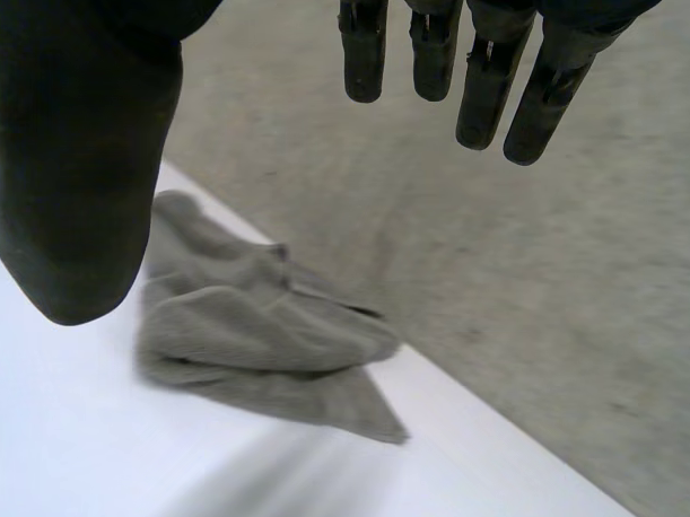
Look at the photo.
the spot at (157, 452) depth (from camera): 0.330 meters
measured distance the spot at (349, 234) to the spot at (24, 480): 0.520 meters
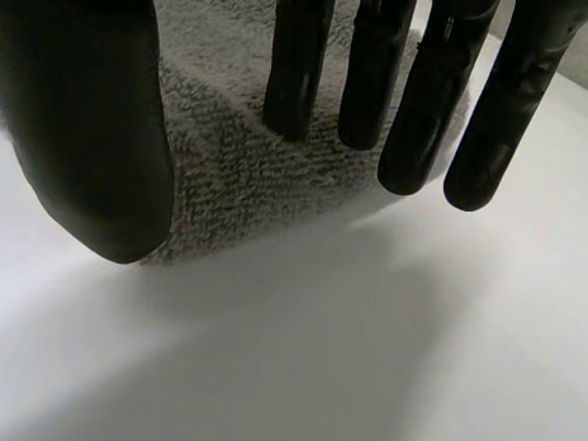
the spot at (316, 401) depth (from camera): 0.241 meters
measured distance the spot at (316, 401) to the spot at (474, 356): 0.099 meters
